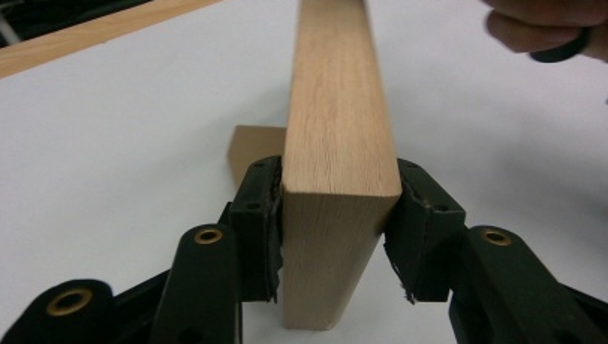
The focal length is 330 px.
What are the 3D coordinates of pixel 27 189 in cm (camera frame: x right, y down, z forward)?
(-18.1, 1.1, 21.1)

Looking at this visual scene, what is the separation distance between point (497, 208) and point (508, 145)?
0.219ft

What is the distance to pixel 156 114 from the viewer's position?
26.1 centimetres

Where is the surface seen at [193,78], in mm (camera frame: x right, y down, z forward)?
(-99, -85, 293)

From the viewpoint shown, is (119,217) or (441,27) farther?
(441,27)

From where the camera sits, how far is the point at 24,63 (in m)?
0.33

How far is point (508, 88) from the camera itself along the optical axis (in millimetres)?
305

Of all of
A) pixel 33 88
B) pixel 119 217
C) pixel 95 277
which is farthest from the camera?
pixel 33 88

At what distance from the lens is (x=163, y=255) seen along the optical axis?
18.7 centimetres

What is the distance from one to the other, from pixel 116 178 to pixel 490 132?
287 mm

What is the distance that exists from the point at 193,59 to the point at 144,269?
21.1 centimetres

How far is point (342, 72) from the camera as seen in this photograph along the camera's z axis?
9.2cm

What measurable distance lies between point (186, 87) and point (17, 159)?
5.19 inches

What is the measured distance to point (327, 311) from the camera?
13.5 cm

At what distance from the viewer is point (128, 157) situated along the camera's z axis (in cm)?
23.1

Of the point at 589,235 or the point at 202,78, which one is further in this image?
the point at 202,78

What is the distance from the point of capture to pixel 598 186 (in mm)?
235

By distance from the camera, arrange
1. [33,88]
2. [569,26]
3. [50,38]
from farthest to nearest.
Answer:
[50,38] → [33,88] → [569,26]

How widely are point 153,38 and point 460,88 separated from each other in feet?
1.01

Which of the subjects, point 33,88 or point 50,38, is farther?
point 50,38

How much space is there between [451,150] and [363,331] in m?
0.15

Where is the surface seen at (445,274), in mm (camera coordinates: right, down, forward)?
(30, 22, 69)

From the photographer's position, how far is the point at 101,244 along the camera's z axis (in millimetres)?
189
